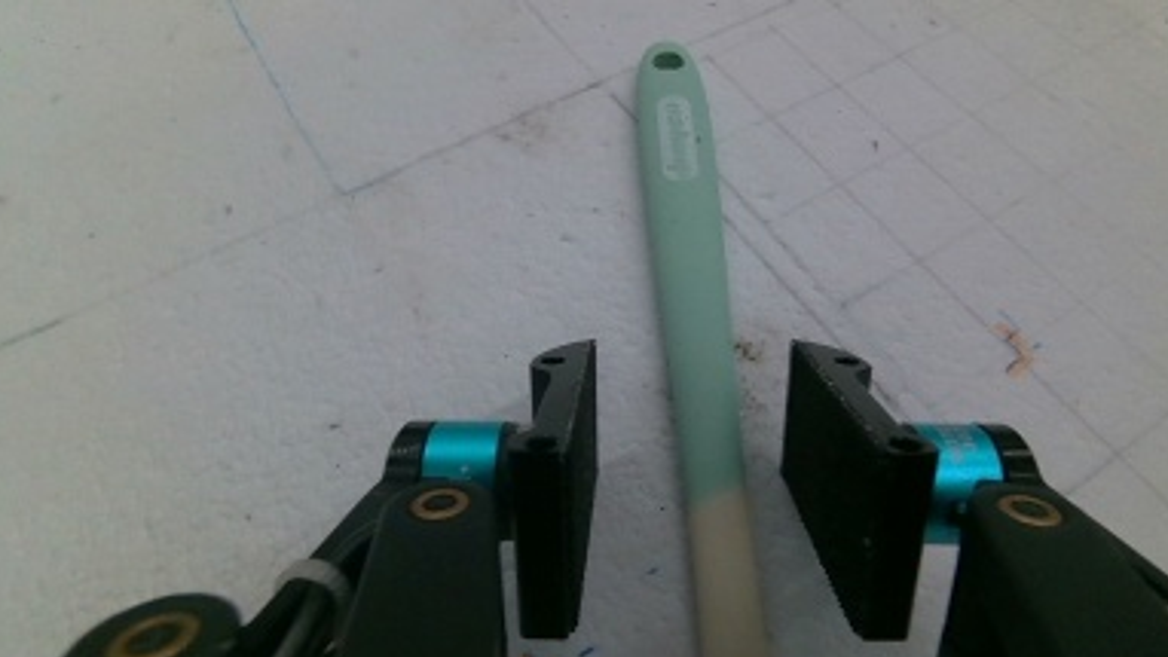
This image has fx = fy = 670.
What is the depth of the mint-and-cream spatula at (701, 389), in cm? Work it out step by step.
Actual size ≈ 1.2 cm
Edges: (671, 393), (737, 385)
Size in the image = sqrt((737 - 671)^2 + (393 - 385)^2) = 66 px
Depth = focal length * actual size / size in the image = 670 * 1.2 / 66 = 12.2 cm
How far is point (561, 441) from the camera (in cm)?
7.1
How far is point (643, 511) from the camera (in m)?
0.108
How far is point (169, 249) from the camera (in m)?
0.133
